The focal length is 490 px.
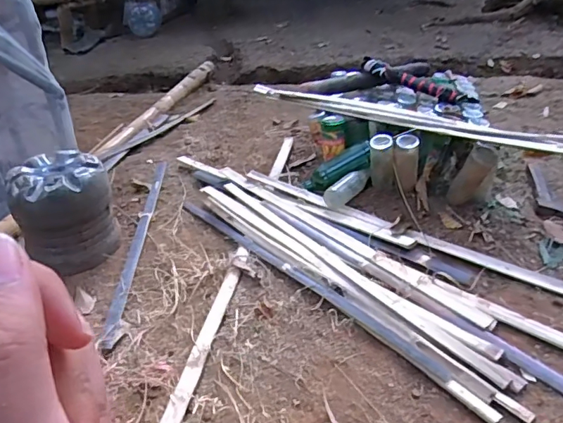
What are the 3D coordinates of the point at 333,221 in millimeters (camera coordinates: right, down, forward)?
(135, 26, 1290)

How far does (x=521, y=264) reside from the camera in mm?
1189

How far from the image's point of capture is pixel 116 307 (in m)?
1.086

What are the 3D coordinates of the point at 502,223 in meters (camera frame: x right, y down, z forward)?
(0.574, 0.030, 1.327)

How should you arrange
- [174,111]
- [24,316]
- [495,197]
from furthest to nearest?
[174,111] → [495,197] → [24,316]

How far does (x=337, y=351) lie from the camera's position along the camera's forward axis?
96.8 centimetres

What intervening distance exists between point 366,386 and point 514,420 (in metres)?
0.238

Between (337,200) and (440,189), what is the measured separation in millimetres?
285

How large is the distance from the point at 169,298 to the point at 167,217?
359mm

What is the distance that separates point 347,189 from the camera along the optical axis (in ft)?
4.381

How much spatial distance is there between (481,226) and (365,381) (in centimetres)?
60.9

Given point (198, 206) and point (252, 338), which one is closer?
point (252, 338)

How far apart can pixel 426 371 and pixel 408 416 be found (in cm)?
9.4

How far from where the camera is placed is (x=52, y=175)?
1.132 metres

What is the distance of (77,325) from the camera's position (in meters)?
0.135

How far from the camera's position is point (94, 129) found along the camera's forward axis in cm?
242.2

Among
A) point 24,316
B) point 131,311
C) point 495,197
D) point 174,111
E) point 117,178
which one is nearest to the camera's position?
point 24,316

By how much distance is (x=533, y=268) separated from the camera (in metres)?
1.175

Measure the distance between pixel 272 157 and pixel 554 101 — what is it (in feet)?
4.087

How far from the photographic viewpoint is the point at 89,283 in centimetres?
118.3

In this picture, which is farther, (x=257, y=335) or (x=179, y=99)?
(x=179, y=99)

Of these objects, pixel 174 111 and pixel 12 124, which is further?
pixel 174 111

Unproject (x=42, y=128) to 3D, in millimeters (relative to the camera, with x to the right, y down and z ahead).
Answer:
(-907, -314, 1813)
